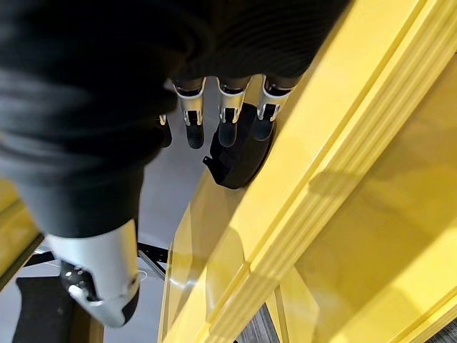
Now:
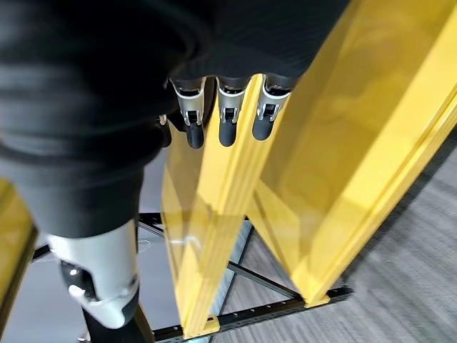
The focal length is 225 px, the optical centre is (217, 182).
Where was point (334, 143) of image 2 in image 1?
[377, 233]
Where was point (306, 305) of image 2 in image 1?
out of view
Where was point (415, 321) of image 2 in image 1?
out of view
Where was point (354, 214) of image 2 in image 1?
[388, 324]
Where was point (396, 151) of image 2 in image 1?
[453, 266]
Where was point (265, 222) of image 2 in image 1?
[276, 295]
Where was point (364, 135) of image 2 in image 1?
[416, 235]
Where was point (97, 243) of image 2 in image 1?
on the gripper
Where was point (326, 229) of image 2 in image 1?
[349, 331]
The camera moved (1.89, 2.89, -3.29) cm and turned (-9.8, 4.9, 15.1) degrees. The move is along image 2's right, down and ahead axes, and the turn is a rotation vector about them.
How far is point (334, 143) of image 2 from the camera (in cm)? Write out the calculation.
Same point in image 1: (377, 233)
Lens distortion: small
Without the rotation = (377, 233) rotated by (9.8, -4.9, -15.1) degrees = (351, 154)
Shift in x = 351 − 334 = 17 px
Pixels from centre = 351 − 217 = 134 px
Depth = (focal length × move right − pixels from centre × move ahead) / shift = (225 × 1.89 − 134 × (-3.29)) / 17 = (425.25 − (-440.86)) / 17 = 866.11 / 17 = 50.9 cm
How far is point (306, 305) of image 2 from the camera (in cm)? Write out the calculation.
Same point in image 1: out of view, so can't triangulate
Depth ≈ 60.6 cm
